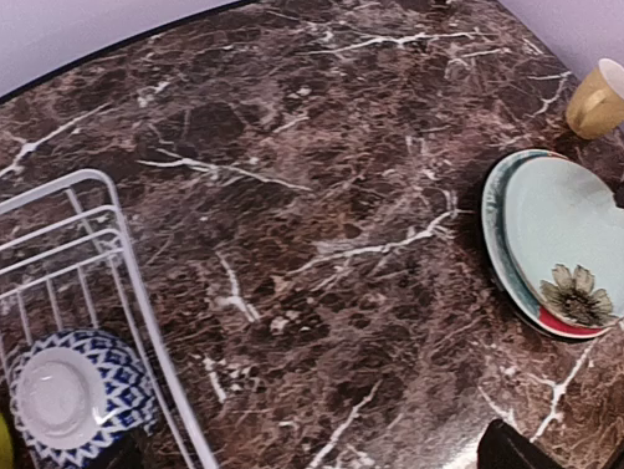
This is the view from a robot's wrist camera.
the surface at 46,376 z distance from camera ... 0.228 m
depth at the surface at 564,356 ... 0.380 m
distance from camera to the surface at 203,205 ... 0.382 m
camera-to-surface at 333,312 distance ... 0.363 m
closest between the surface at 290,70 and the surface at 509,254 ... The surface at 509,254
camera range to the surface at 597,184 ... 0.421 m
